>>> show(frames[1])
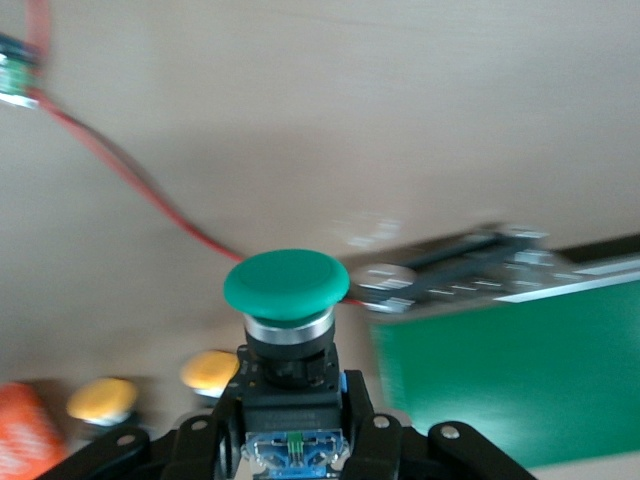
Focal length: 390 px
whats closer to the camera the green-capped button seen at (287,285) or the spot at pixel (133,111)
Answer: The green-capped button seen at (287,285)
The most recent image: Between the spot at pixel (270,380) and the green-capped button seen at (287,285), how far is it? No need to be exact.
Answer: 33 mm
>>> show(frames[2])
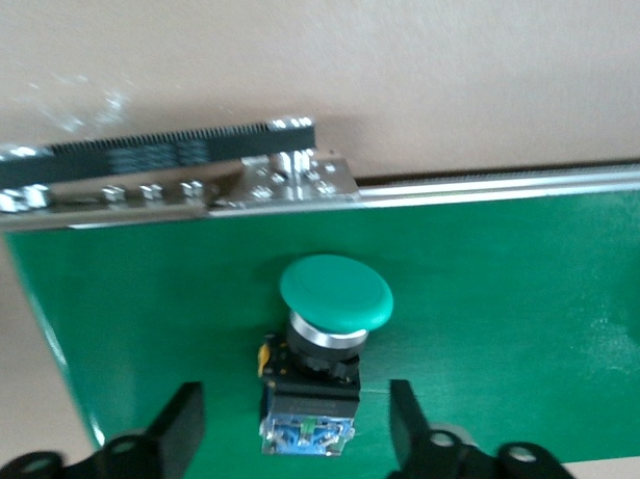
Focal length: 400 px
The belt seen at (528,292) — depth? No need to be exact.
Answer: 163 mm
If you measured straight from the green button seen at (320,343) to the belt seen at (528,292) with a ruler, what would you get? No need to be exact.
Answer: 88 mm
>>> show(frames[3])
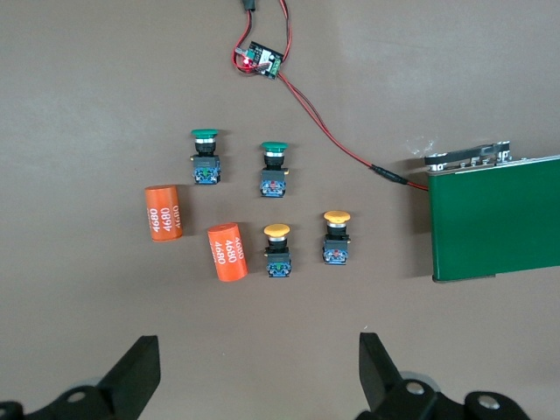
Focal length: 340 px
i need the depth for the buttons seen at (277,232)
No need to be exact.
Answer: 505 mm
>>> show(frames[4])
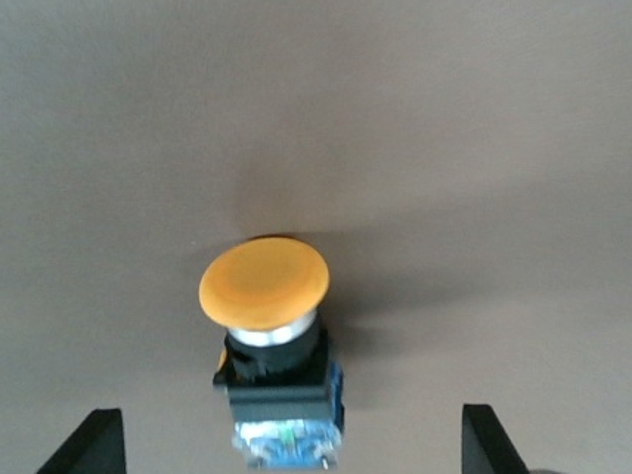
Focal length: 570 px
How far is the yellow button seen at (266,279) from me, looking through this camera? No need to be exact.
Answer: 172 mm
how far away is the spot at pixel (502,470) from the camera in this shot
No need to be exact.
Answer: 119 mm
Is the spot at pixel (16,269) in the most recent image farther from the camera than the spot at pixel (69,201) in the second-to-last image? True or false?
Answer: False
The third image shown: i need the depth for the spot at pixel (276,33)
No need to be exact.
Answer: 467 mm
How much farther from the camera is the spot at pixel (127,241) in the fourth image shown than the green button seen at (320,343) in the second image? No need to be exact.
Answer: 47 mm
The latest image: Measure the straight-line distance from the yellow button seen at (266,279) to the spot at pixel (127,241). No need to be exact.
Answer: 55 mm
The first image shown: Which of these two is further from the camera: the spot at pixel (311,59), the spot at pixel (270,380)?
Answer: The spot at pixel (311,59)
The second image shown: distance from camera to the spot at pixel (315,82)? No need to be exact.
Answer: 194 mm
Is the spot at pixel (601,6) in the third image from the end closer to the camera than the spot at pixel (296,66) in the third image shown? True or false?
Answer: True
